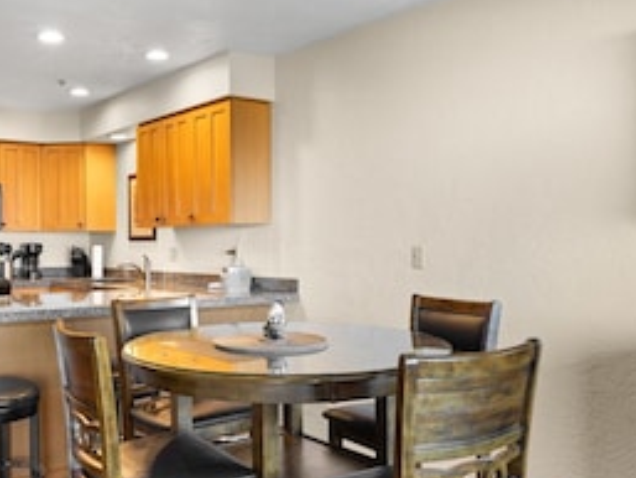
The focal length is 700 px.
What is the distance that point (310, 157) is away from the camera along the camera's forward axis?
4354 millimetres

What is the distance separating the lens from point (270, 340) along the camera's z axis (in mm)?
2273

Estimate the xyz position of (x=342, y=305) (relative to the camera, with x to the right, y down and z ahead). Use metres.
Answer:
(0.12, 0.39, 4.13)

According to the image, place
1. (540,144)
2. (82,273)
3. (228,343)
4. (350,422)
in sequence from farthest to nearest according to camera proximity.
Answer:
(82,273) → (540,144) → (350,422) → (228,343)

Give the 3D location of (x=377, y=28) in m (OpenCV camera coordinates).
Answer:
(0.29, -1.15, 3.93)

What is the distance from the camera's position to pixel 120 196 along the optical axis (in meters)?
6.38

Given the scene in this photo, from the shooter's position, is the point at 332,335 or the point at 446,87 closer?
the point at 332,335

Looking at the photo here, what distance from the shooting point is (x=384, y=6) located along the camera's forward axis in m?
3.67

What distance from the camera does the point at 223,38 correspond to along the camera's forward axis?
13.5ft

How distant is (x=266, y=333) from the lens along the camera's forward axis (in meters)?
2.35

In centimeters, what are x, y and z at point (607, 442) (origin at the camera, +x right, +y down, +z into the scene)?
(113, 82, 299)

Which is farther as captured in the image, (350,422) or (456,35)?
(456,35)

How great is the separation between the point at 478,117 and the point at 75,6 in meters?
2.06

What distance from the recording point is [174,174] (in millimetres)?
4853

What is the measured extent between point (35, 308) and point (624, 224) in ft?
8.51

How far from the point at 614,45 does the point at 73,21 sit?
260 cm

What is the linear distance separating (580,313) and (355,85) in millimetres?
1760

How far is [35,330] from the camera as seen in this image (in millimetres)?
3326

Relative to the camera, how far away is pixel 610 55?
2999 mm

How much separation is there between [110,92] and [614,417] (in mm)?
4269

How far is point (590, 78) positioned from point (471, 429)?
6.55 ft

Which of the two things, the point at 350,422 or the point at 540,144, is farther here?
the point at 540,144

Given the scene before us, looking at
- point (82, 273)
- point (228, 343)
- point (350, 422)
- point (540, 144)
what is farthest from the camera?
point (82, 273)
